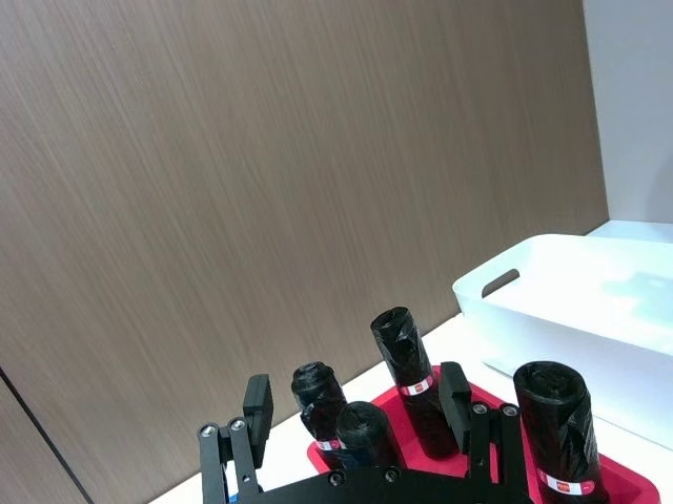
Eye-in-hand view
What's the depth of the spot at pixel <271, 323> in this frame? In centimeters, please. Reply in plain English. Depth: 55.9 cm.
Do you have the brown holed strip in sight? No.
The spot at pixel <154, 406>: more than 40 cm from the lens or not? Yes.
